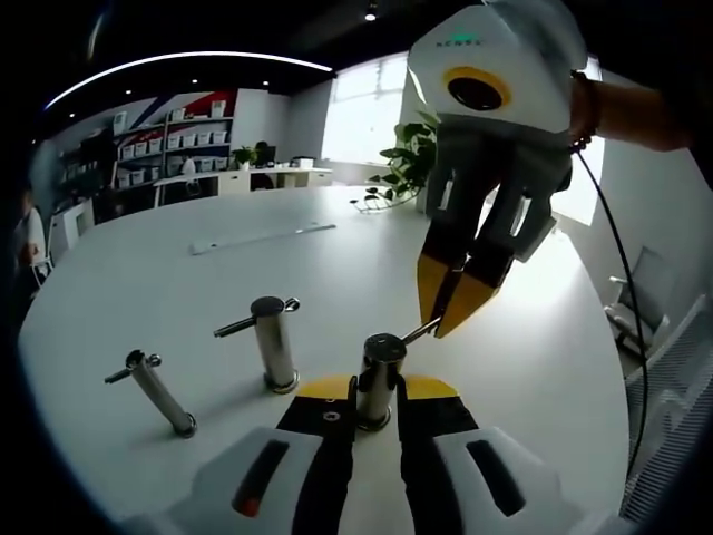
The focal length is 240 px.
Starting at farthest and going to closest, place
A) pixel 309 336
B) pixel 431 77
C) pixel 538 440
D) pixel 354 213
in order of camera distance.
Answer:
pixel 354 213
pixel 309 336
pixel 538 440
pixel 431 77

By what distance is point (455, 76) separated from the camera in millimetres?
62

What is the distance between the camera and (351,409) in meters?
0.08

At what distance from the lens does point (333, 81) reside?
327.5 centimetres

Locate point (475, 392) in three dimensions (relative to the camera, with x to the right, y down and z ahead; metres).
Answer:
(0.080, 0.093, 0.151)

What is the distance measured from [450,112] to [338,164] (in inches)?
157.65

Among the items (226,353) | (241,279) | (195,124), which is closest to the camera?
(226,353)

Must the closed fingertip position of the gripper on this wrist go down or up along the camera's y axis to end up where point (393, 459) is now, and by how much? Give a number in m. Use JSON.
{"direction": "down", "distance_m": 0.049}

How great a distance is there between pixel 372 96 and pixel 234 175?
2.32 metres

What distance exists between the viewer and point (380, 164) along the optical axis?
312.7 cm

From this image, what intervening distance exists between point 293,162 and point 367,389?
391.8 centimetres

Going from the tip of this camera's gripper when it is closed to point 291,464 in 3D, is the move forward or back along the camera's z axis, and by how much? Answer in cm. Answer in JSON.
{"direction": "back", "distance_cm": 7.2}

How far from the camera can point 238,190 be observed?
90.29 inches

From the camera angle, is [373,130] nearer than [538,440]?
No

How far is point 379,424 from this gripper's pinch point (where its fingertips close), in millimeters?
34

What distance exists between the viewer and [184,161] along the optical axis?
3.13 meters

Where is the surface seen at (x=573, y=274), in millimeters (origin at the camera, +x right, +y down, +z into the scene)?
(541, 10, 461)

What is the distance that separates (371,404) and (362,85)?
4157 millimetres

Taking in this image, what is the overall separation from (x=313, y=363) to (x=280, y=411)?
4.9 centimetres

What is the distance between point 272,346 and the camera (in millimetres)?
119

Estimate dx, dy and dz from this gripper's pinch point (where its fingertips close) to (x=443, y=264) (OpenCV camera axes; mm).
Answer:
(37, -62, 12)

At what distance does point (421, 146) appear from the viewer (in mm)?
694

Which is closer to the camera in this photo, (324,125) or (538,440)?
(538,440)

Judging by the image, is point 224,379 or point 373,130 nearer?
point 224,379

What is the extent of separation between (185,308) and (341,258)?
0.23 metres

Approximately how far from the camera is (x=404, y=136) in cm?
69.2

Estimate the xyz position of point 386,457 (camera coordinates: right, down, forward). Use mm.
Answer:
(8, 106, 104)
